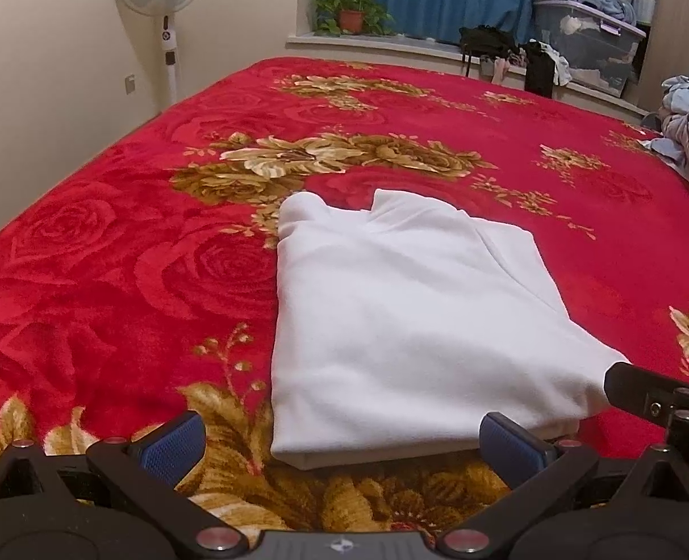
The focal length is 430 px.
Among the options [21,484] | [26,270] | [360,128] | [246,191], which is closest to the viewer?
[21,484]

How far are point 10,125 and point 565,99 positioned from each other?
8.081 feet

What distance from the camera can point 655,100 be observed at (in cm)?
166.2

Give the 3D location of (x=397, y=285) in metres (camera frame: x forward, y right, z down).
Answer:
(0.303, 0.038, 0.004)

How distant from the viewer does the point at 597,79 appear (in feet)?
5.958

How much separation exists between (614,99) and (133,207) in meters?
2.328

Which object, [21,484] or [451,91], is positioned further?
[451,91]

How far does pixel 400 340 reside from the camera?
26.6 centimetres

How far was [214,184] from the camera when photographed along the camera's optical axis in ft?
1.770

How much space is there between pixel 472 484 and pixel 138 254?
1.193ft

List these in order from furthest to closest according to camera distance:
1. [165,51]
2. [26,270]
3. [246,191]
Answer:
[165,51], [246,191], [26,270]

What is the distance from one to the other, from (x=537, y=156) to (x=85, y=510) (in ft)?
3.011

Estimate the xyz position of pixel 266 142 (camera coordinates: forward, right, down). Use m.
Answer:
(0.684, -0.132, -0.235)

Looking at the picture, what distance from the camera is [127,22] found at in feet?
5.207

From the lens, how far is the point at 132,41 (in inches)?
65.98

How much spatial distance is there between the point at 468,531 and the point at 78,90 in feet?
6.486

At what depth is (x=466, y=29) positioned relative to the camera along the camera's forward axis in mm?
1976

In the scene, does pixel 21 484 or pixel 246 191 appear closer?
pixel 21 484

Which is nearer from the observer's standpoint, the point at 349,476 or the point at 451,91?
the point at 349,476

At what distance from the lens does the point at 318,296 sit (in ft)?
0.941

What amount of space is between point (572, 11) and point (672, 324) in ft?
6.809

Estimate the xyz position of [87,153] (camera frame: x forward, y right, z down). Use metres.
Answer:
(1.572, -1.133, -0.586)

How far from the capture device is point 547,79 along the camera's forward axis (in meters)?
1.792
